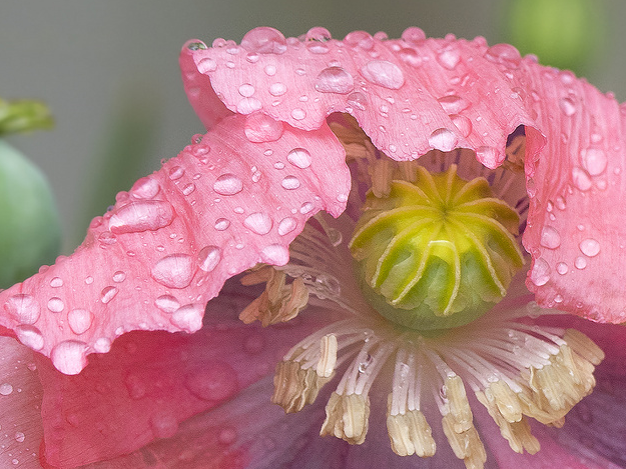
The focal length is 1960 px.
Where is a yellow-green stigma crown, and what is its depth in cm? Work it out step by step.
Position in the image: (436, 250)
Endpoints: (362, 278), (521, 218)
Span in the image = √((521 - 362)² + (278 - 218)²) = 170 px
Physical span ≈ 1.5 cm
Distance from the camera = focal length · physical span / span in the image = 1960 · 1.5 / 170 = 17.3 cm
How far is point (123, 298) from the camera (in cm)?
15.2
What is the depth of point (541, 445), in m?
0.194
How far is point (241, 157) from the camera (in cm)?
15.8
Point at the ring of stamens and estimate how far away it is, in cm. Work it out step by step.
Position in the image: (417, 357)
Endpoints: (251, 273), (569, 409)
Span in the image = √((569 - 251)² + (409 - 273)²) = 346 px
Physical span ≈ 3.3 cm
Distance from the camera = focal length · physical span / span in the image = 1960 · 3.3 / 346 = 18.7 cm
